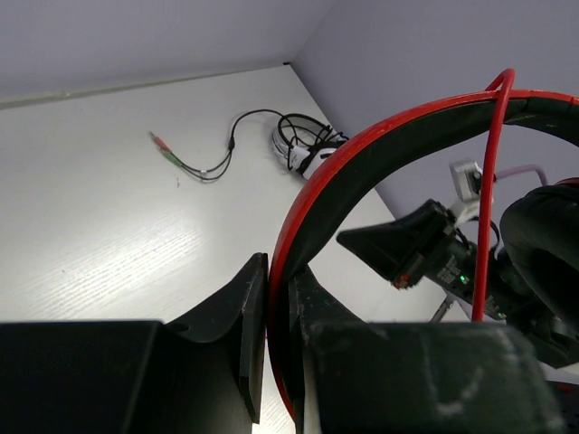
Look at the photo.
what is distance between pixel column 404, row 259 and the red-and-black headband at column 362, row 163
A rough figure will do. Not visible? Then just say "can't see it".
Answer: 306 mm
Work out which of pixel column 212, row 276 and pixel column 256, row 170 is closer to the camera.
Answer: Pixel column 212, row 276
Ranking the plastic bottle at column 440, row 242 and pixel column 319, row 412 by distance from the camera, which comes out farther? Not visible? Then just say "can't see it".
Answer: can't see it
